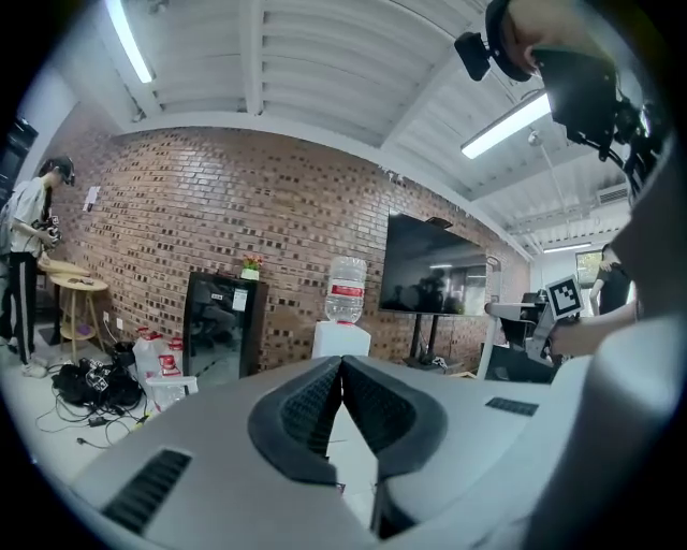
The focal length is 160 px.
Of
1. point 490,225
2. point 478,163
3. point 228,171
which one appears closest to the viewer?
point 228,171

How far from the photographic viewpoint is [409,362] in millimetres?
1143

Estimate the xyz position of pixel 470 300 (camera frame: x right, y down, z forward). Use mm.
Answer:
(1247, 292, 1362)

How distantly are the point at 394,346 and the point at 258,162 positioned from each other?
222.4 cm

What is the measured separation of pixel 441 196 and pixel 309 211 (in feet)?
6.09

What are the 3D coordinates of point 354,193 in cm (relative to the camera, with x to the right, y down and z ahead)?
(10.0, -76.4, 152.3)

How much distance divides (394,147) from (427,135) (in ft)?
1.53

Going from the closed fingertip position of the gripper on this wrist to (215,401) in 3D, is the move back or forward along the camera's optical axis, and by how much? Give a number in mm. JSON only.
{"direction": "back", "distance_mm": 61}

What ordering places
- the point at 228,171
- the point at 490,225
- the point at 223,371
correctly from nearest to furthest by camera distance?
the point at 223,371 < the point at 228,171 < the point at 490,225

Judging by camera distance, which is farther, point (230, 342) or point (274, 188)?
point (274, 188)

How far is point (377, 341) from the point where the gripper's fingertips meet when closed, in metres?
1.52

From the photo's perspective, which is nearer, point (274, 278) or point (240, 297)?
point (240, 297)

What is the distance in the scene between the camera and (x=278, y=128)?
1.33 meters

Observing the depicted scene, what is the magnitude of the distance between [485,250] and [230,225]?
2577 millimetres

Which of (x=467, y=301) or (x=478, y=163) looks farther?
(x=478, y=163)

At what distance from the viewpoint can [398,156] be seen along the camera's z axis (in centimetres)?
193.1

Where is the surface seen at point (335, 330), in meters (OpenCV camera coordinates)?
(-0.056, 0.361, 0.949)

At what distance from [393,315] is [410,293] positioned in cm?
48.1

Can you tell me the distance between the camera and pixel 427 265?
121.2 centimetres

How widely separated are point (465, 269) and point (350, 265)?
3.829ft

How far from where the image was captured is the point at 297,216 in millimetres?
1330

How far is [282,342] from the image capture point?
1204 millimetres

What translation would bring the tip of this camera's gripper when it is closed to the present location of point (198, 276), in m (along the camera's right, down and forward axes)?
(-0.801, -0.022, 0.596)

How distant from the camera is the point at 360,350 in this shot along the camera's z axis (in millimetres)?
955

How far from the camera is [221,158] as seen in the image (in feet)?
3.74

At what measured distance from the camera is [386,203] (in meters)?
1.64

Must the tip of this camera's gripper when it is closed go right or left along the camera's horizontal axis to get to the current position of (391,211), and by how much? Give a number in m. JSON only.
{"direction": "right", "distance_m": 0.342}
